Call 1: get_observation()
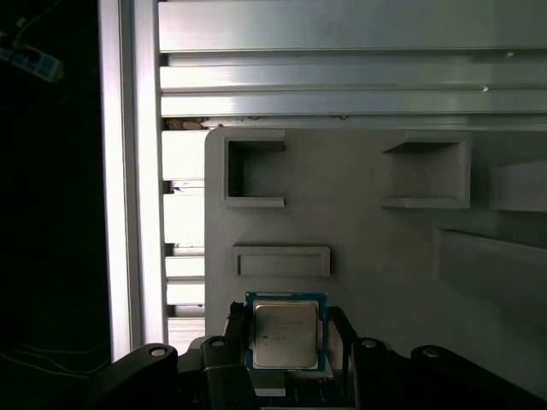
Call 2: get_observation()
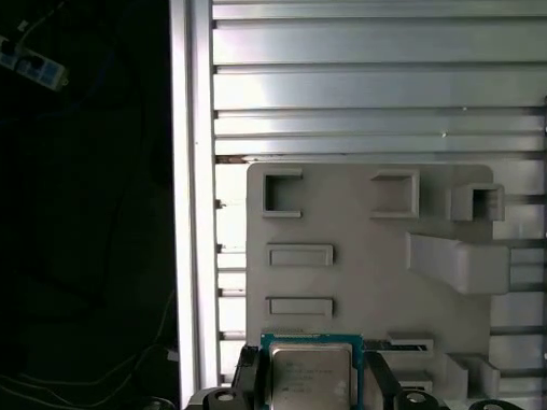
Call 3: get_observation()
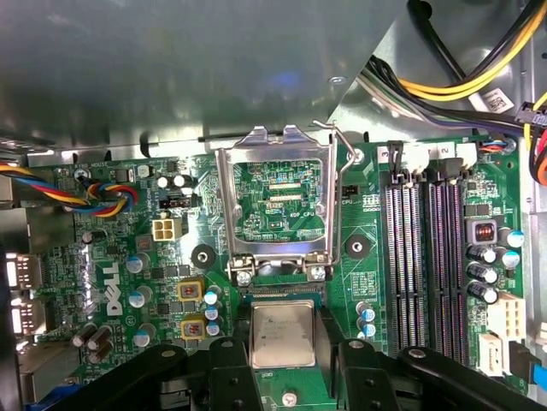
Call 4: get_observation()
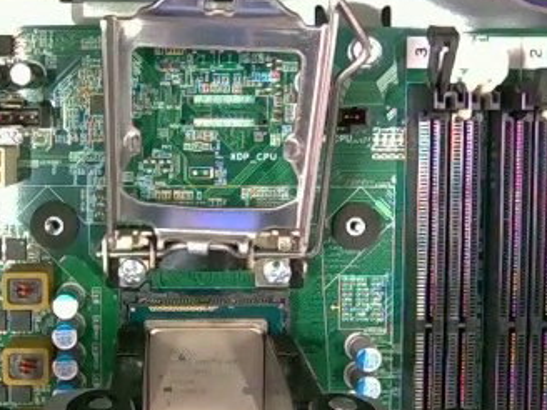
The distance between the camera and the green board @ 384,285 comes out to 17.5 centimetres.
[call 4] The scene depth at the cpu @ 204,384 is 16.1 centimetres.
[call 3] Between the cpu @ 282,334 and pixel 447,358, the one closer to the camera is pixel 447,358.
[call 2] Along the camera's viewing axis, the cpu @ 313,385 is 15.0 centimetres out.
